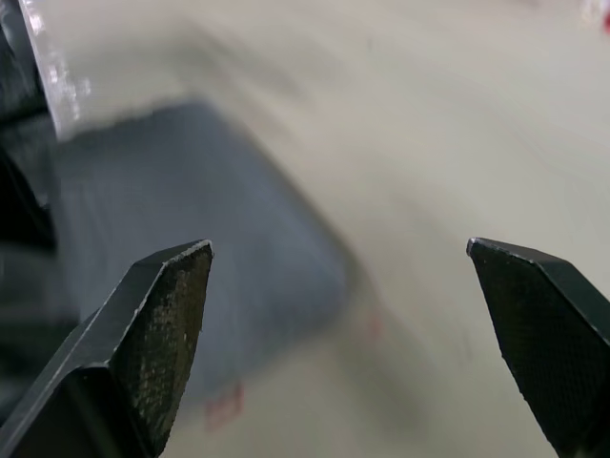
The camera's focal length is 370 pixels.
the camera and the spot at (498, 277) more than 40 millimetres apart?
yes
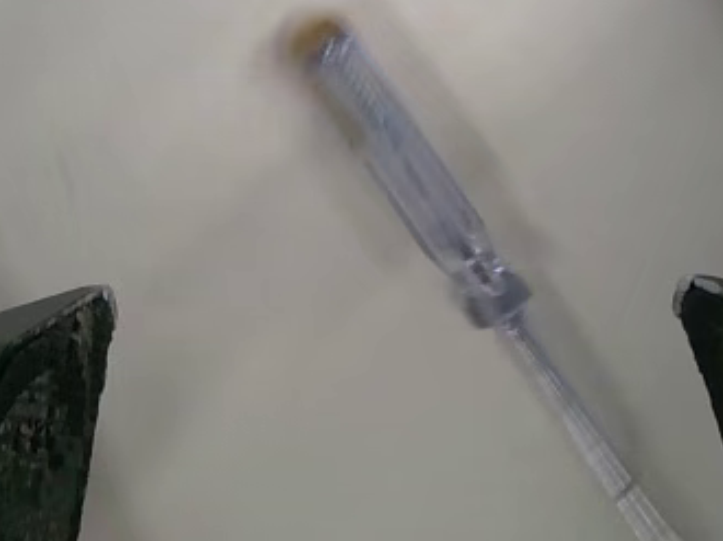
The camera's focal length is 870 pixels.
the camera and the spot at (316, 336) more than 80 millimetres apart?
yes
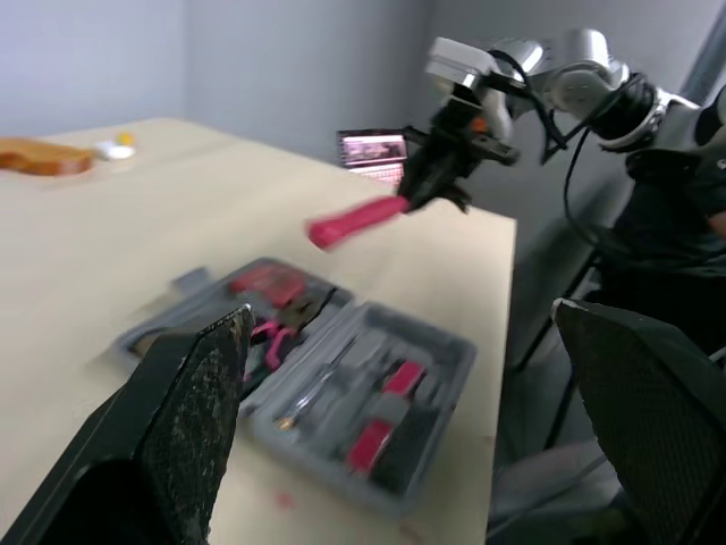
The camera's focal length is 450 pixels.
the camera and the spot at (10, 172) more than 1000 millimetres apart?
no
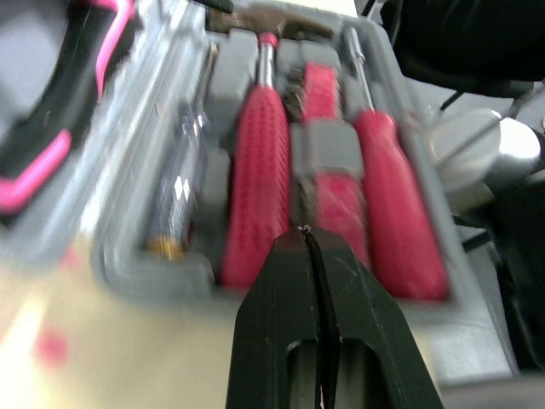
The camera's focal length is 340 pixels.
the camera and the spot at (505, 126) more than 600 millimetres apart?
no
